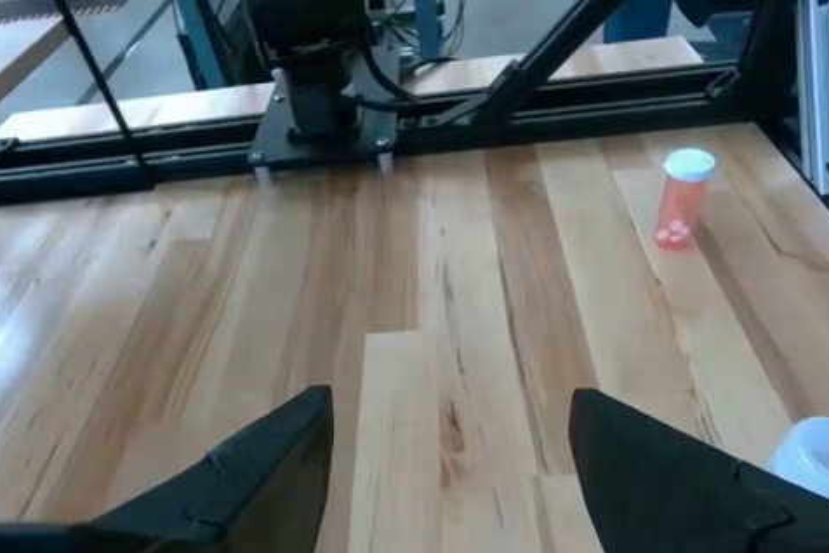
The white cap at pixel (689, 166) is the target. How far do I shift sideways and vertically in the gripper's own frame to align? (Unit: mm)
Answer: Move 160 mm to the right and 26 mm up.
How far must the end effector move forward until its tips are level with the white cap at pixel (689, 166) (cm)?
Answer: 26.2 cm or so.
